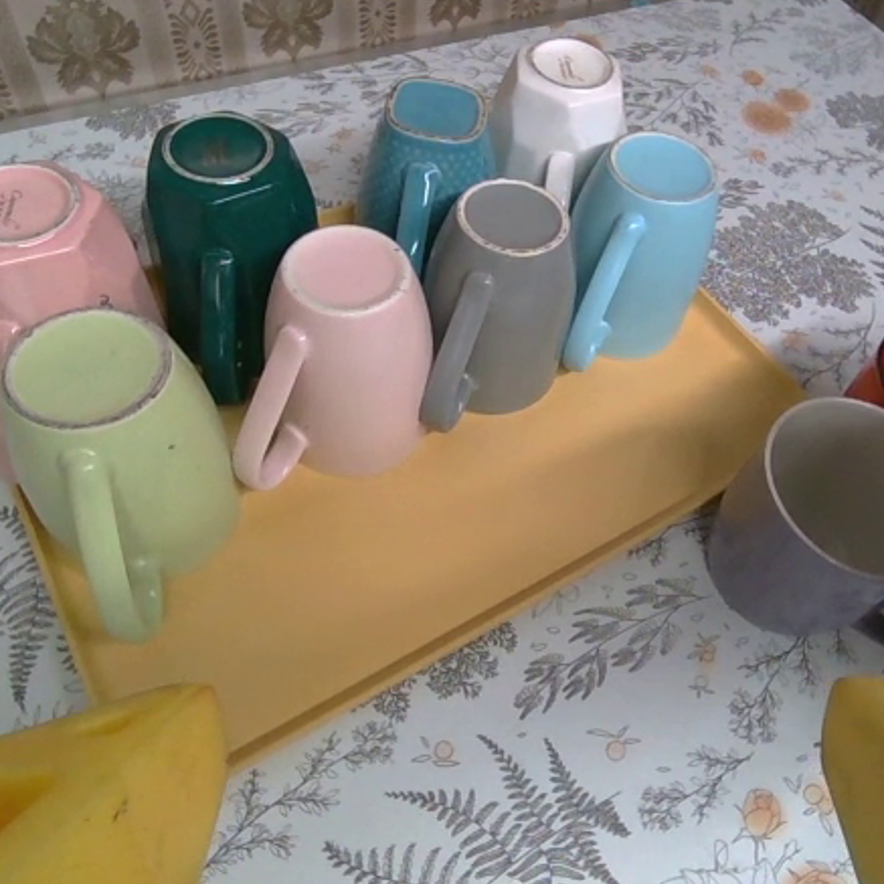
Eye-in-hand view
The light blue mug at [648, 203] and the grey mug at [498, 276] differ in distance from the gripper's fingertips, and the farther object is the light blue mug.
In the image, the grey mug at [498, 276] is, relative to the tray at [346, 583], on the right.
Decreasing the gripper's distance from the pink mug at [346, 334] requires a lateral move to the left.
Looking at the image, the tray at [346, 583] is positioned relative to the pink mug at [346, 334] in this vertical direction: down.
